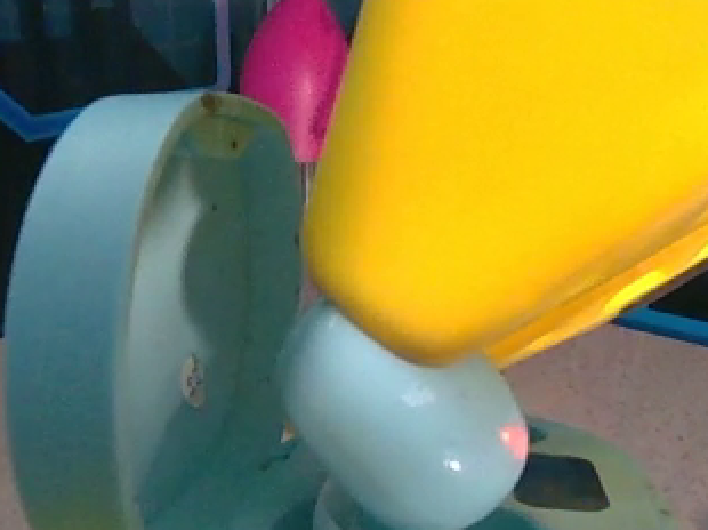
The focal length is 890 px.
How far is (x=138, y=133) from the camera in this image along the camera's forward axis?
0.224ft

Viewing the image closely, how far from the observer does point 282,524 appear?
0.08 m

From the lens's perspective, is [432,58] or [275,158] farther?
[275,158]

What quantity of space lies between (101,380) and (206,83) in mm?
778

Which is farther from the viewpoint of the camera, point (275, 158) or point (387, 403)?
point (275, 158)

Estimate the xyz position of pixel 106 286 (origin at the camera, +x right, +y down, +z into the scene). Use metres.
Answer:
(-0.017, 0.001, 0.062)

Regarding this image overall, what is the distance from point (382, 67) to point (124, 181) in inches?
0.81

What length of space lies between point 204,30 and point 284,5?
9.16 inches

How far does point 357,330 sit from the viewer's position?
65 mm

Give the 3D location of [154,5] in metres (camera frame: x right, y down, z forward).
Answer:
(-0.162, -0.212, 0.747)

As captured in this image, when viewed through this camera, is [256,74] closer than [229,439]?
No

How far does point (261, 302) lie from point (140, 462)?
0.087ft

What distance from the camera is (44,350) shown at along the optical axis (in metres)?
0.06

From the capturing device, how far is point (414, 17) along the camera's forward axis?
56mm

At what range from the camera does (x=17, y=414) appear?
0.06m

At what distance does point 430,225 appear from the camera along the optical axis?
58 mm

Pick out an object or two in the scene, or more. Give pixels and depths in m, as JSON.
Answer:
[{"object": "blue earbud", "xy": [403, 426], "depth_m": 0.064}]

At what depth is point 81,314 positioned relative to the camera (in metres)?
0.06
